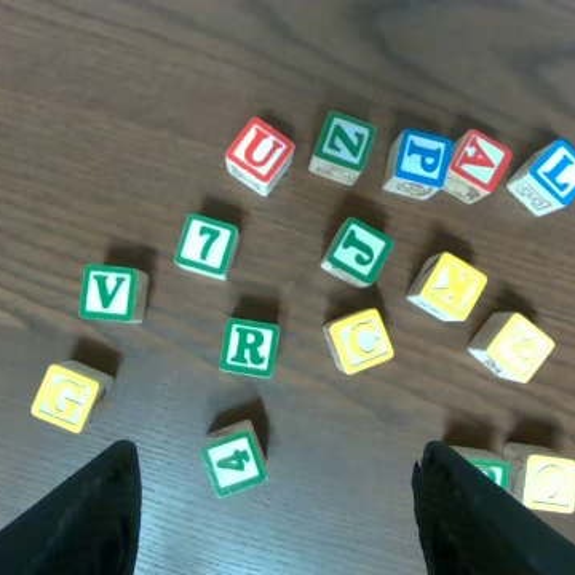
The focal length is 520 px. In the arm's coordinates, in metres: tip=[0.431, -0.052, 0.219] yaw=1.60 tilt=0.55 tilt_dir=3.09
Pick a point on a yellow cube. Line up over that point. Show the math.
Yellow cube: pixel (356, 333)
Where the gripper would land: (251, 377)
Error right in the picture ≈ 0.058 m
Error up in the picture ≈ 0.028 m
Picture right, in the arm's axes = (cos(yaw), sin(yaw)) = (cos(1.60), sin(1.60)) = (-0.029, 1.000)
Picture up, in the arm's axes = (-sin(yaw), cos(yaw)) = (-1.000, -0.029)
Move = error right * picture right + error up * picture up = 0.058 * (-0.029, 1.000) + 0.028 * (-1.000, -0.029) = (-0.030, 0.057) m
New position = tip + move = (0.431, -0.052) + (-0.030, 0.057) = (0.401, 0.005) m
Length of the move = sqrt((-0.030)^2 + 0.057^2) = 0.064 m
Lined up already (within 0.02 m)? 0.064 >= 0.02, so no
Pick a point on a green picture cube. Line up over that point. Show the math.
Green picture cube: pixel (246, 352)
Where the gripper would land: (251, 377)
Error right in the picture ≈ -0.004 m
Error up in the picture ≈ 0.017 m
Picture right, in the arm's axes = (cos(yaw), sin(yaw)) = (cos(1.60), sin(1.60)) = (-0.029, 1.000)
Picture up, in the arm's axes = (-sin(yaw), cos(yaw)) = (-1.000, -0.029)
Move = error right * picture right + error up * picture up = -0.004 * (-0.029, 1.000) + 0.017 * (-1.000, -0.029) = (-0.017, -0.004) m
New position = tip + move = (0.431, -0.052) + (-0.017, -0.004) = (0.414, -0.056) m
Length of the move = sqrt((-0.017)^2 + (-0.004)^2) = 0.017 m
Lined up already (within 0.02 m)? 0.017 < 0.02, so yes
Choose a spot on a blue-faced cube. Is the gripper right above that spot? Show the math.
Blue-faced cube: pixel (548, 182)
Where the gripper would land: (251, 377)
Error right in the picture ≈ 0.169 m
Error up in the picture ≈ 0.117 m
Picture right, in the arm's axes = (cos(yaw), sin(yaw)) = (cos(1.60), sin(1.60)) = (-0.029, 1.000)
Picture up, in the arm's axes = (-sin(yaw), cos(yaw)) = (-1.000, -0.029)
Move = error right * picture right + error up * picture up = 0.169 * (-0.029, 1.000) + 0.117 * (-1.000, -0.029) = (-0.122, 0.166) m
New position = tip + move = (0.431, -0.052) + (-0.122, 0.166) = (0.309, 0.114) m
Length of the move = sqrt((-0.122)^2 + 0.166^2) = 0.206 m
Lined up (within 0.02 m)? 0.206 >= 0.02, so no
